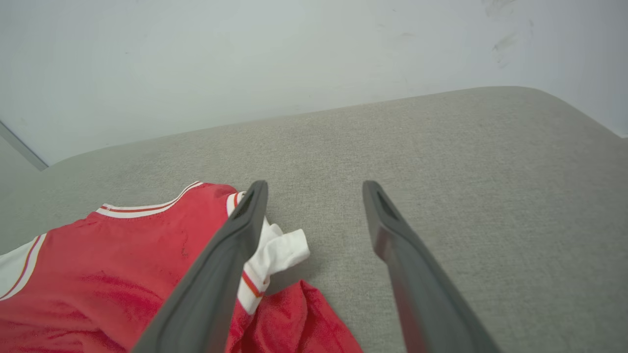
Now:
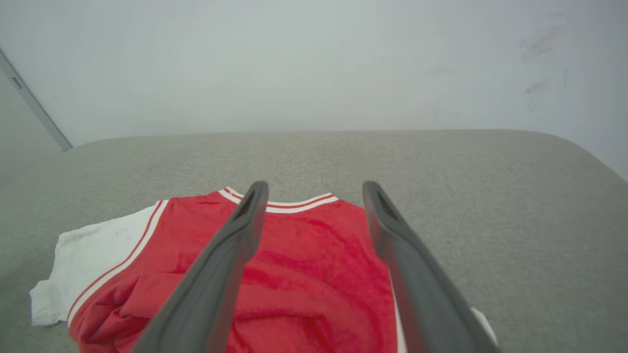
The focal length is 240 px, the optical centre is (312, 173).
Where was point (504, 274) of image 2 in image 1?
[475, 227]
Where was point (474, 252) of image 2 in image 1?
[445, 210]
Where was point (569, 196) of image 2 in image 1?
[540, 143]
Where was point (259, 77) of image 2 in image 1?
[224, 69]
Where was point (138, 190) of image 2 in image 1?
[109, 199]
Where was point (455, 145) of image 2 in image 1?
[424, 109]
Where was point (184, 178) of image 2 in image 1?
[154, 180]
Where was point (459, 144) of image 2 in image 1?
[429, 108]
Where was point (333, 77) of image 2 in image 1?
[299, 58]
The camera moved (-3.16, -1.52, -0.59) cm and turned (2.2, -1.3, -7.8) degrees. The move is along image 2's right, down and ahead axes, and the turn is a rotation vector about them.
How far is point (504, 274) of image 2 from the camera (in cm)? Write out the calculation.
Same point in image 1: (475, 227)
Lens distortion: too large to triangulate
Depth ≈ 20.6 cm
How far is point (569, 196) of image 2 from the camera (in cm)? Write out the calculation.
Same point in image 1: (540, 143)
Lens distortion: too large to triangulate
Depth ≈ 27.0 cm
